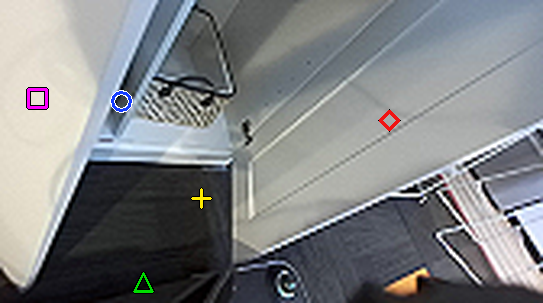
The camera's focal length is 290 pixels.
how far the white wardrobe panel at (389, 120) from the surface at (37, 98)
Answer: About 54.5 centimeters
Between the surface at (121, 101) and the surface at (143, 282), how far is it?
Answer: About 47.0 centimeters
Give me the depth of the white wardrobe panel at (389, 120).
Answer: About 56.8 centimeters
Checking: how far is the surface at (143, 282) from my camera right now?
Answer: About 74.3 centimeters
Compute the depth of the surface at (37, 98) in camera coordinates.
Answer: About 19.0 centimeters
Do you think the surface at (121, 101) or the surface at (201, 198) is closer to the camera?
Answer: The surface at (121, 101)
